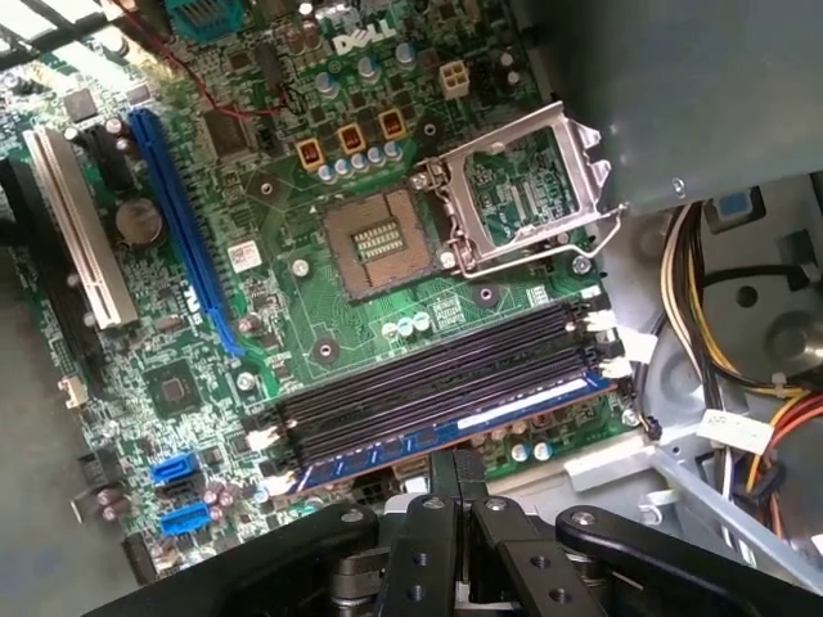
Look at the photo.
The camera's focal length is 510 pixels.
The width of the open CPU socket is 3.9 centimetres.
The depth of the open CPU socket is 22.2 centimetres.
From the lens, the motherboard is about 22.6 centimetres away.
